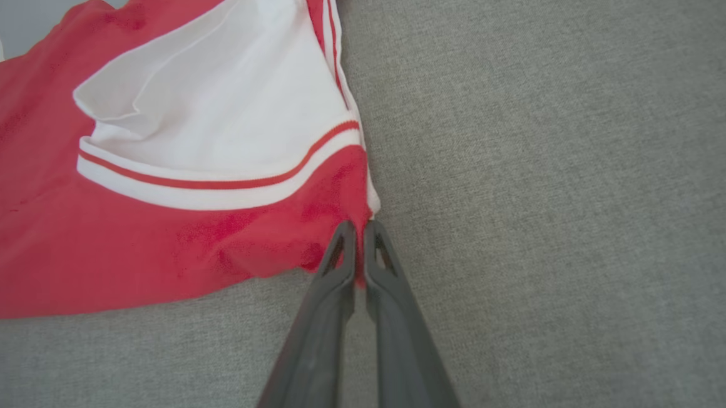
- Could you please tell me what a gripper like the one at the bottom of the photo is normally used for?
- It is normally used for grasping, holding and moving objects.
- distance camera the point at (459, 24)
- About 158 mm
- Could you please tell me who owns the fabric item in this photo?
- I'm sorry, but the photo doesn't show who owns it.
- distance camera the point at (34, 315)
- About 151 mm
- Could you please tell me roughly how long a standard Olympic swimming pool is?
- About 50 metres.
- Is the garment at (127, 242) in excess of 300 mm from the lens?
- No
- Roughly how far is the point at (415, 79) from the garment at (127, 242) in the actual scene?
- About 158 mm
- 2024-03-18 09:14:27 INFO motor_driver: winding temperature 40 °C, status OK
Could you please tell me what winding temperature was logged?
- 40 °C
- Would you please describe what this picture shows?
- A gripper's two dark jaws are at the edge of a red and white piece of fabric, which lies partly folded on a plain grey surface.
